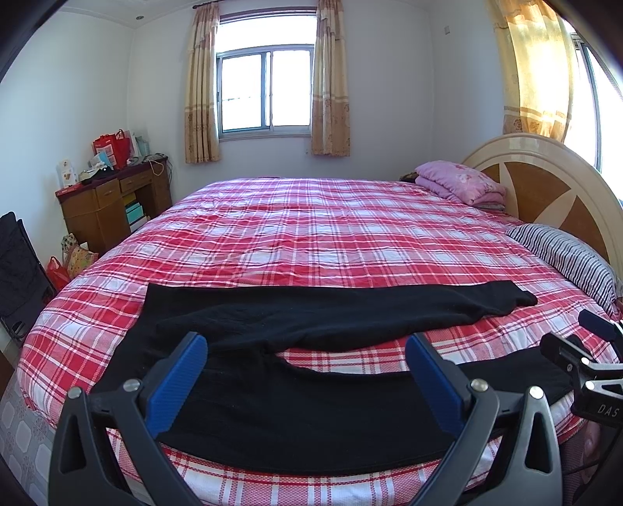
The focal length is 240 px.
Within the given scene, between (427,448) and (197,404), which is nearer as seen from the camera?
(427,448)

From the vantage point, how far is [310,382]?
276 millimetres

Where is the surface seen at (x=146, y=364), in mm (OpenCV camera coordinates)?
(-219, 138, 259)

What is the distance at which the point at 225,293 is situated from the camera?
419mm

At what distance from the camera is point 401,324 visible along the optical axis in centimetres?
34.7

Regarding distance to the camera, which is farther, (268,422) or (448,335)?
(448,335)

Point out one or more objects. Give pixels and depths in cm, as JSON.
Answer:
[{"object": "plaid bed", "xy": [331, 234], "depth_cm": 68.2}]

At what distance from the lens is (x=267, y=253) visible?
1.895 feet

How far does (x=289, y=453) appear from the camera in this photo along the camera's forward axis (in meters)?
0.198

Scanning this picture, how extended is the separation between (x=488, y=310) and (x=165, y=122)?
2.862 metres

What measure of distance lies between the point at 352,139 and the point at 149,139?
85.47 inches

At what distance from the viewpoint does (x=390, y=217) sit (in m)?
0.822

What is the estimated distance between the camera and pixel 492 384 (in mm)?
231

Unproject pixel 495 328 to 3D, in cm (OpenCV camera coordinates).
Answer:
(34.7, 11.4, 31.9)

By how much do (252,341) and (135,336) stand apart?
0.651 feet

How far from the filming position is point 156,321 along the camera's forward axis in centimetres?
33.6

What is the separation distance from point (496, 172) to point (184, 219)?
69.86 inches

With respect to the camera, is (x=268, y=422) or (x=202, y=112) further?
(x=202, y=112)
